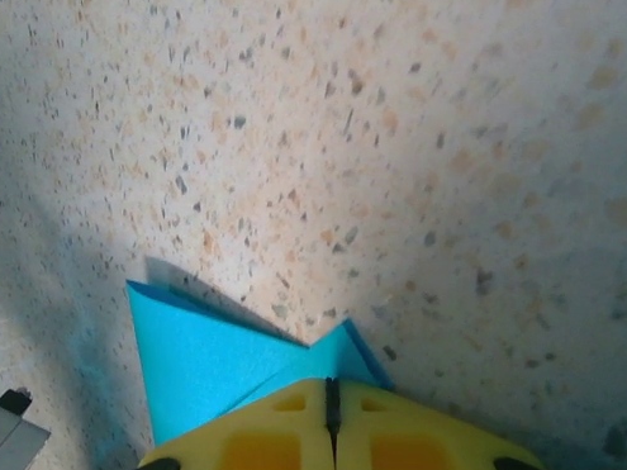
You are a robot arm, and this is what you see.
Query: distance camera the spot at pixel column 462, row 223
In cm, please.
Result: 7.0 cm
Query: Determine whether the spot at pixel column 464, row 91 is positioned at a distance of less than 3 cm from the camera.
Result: no
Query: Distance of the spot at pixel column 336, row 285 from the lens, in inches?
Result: 3.6 in
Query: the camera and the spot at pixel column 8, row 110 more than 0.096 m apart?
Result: yes
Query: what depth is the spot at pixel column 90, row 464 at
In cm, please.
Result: 22.3 cm
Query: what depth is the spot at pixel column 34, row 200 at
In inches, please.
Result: 7.8 in
